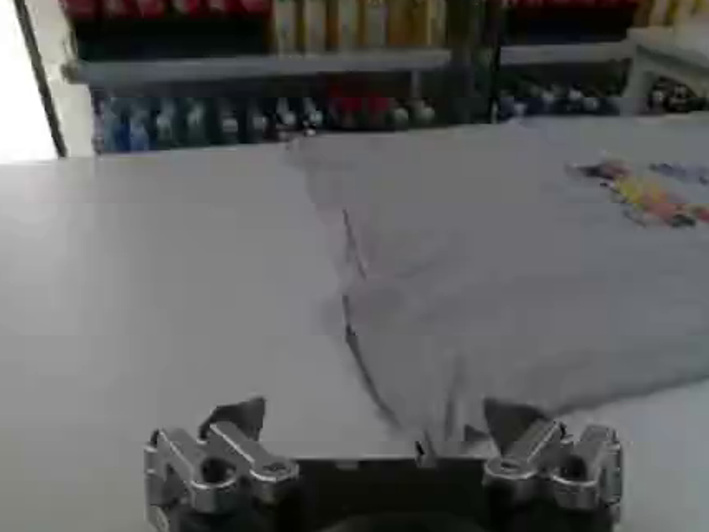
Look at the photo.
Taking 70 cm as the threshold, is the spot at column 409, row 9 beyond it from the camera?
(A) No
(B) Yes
B
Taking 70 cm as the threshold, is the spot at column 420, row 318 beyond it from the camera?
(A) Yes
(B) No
B
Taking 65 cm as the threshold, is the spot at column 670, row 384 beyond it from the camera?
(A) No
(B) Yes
A
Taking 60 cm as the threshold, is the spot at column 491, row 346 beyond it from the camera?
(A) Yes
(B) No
B
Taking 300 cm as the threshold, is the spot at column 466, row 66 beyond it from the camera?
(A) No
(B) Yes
A
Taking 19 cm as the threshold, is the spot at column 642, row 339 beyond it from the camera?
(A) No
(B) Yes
B
